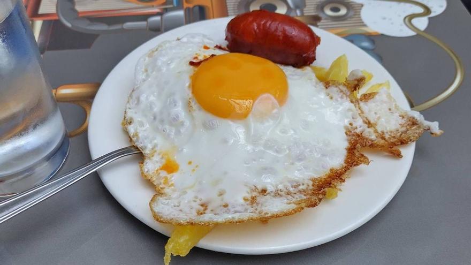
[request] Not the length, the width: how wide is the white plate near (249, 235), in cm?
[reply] ~16.3 centimetres
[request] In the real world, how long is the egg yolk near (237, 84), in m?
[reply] ~0.052 metres
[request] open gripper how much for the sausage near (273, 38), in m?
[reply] ~0.028 metres
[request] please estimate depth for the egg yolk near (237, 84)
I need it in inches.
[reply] ~14.3 inches
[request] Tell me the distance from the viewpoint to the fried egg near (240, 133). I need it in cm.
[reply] ~35.7 centimetres
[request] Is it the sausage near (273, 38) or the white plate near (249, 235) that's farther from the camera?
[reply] The sausage
